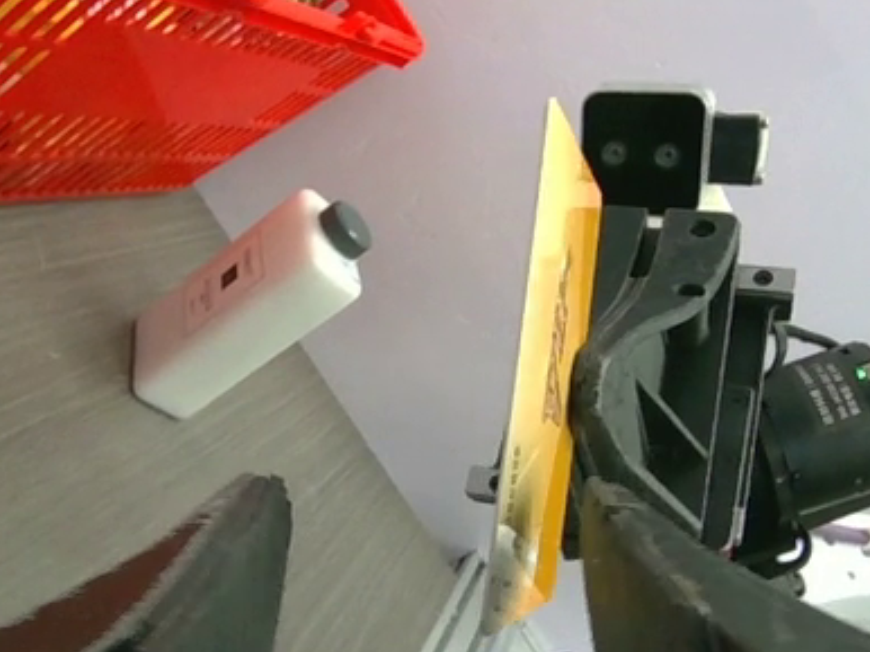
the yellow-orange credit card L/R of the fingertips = Right
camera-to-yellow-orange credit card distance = 15.3 centimeters
